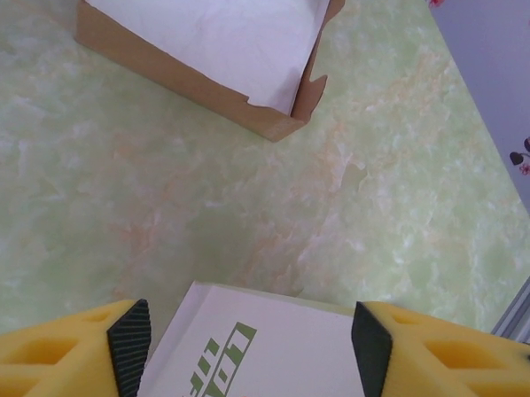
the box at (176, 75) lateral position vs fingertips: Left 0.06 m
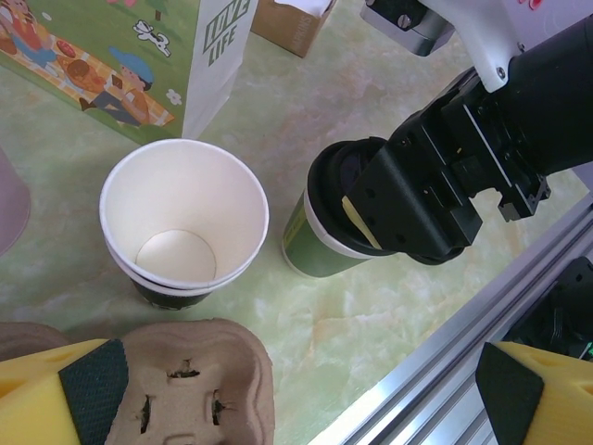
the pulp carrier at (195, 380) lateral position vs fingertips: Left 0.07 m
